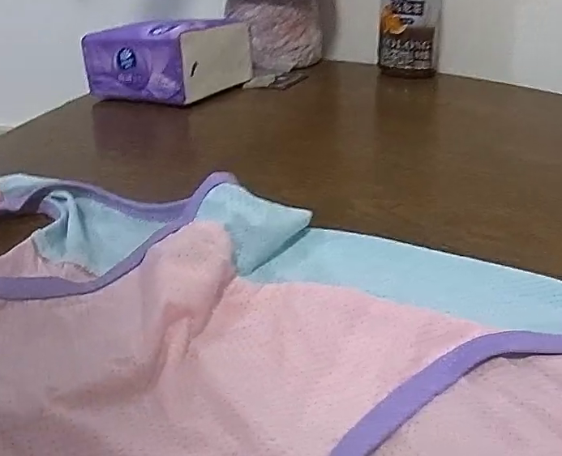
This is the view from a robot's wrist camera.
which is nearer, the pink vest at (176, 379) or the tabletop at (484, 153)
pink vest
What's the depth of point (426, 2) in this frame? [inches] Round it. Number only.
22
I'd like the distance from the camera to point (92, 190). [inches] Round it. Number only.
14
